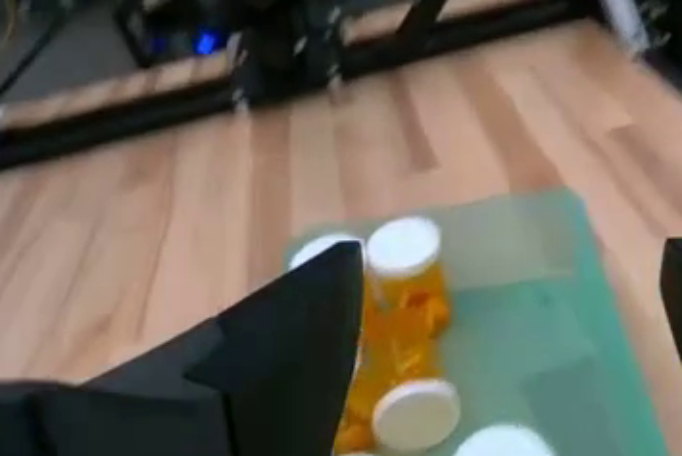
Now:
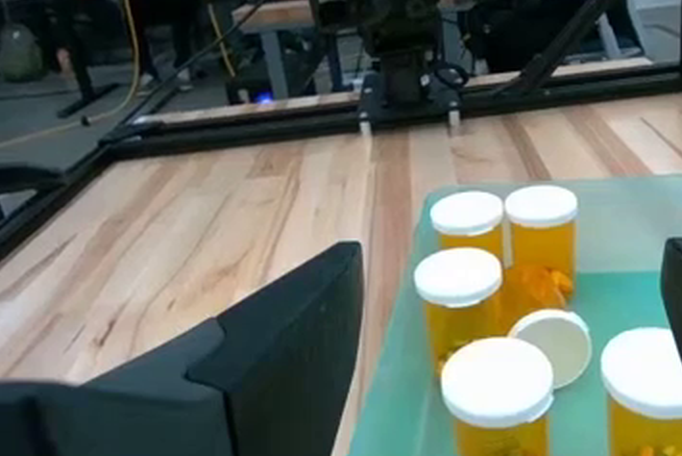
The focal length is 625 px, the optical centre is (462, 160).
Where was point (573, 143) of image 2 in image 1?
[459, 108]
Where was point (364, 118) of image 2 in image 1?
[239, 96]
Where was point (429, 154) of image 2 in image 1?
[310, 139]
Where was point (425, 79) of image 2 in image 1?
[299, 45]
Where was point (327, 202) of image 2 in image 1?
[205, 219]
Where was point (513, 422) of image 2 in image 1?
out of view
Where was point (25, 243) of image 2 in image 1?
out of view
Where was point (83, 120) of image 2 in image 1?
out of view
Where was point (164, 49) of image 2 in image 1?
out of view
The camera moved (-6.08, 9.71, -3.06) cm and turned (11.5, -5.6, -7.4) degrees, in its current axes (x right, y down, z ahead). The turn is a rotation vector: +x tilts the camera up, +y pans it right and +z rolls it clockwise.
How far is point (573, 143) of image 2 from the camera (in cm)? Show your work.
Same point in image 1: (459, 108)
Lens distortion: small
Without the rotation = (459, 108) rotated by (-11.5, 5.6, 7.4) degrees = (519, 238)
Shift in y = 238 - 143 = 95 px
Pixels from centre = 238 - 160 = 78 px
Depth = (focal length × move down - pixels from centre × move ahead) / shift = (625 × 9.71 - 78 × (-3.06)) / 95 = (6068.75 - (-238.68)) / 95 = 6307.43 / 95 = 66.4 cm
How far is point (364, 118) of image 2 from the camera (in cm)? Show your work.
Same point in image 1: (239, 96)
Lens distortion: small
Without the rotation = (239, 96) rotated by (-11.5, 5.6, 7.4) degrees = (308, 198)
Shift in y = 198 - 118 = 80 px
Pixels from centre = 198 - 160 = 38 px
Depth = (focal length × move down - pixels from centre × move ahead) / shift = (625 × 9.71 - 38 × (-3.06)) / 80 = (6068.75 - (-116.28)) / 80 = 6185.03 / 80 = 77.3 cm
